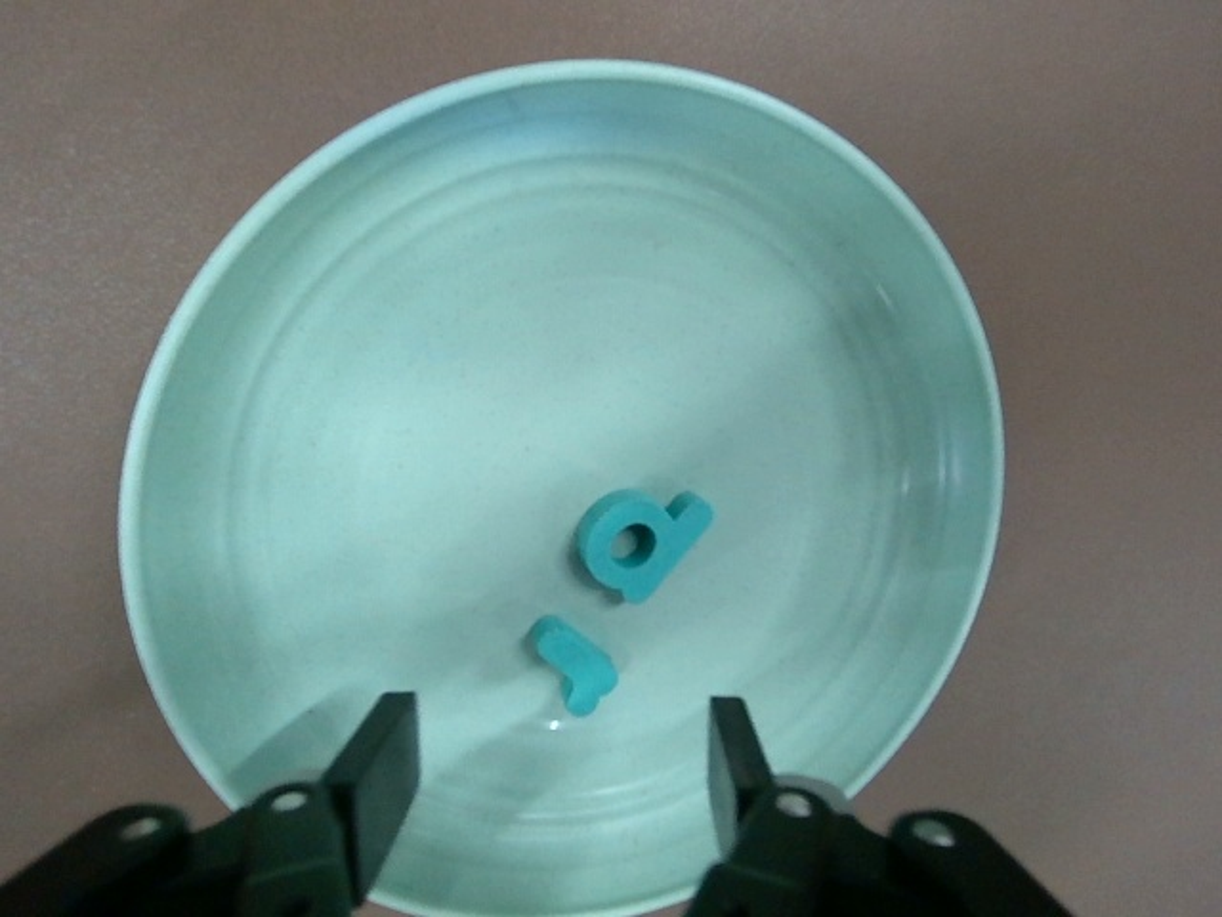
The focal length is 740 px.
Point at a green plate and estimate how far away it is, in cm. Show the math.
Location: (344, 344)
Edges: (121, 489), (1001, 489)
Size in the image = 1001 - 121 = 880 px
Actual size ≈ 19.4 cm
Depth = focal length * actual size / size in the image = 740 * 19.4 / 880 = 16.3 cm
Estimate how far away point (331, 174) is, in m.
0.13
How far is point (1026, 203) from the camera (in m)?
0.20
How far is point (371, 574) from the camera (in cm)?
17.0
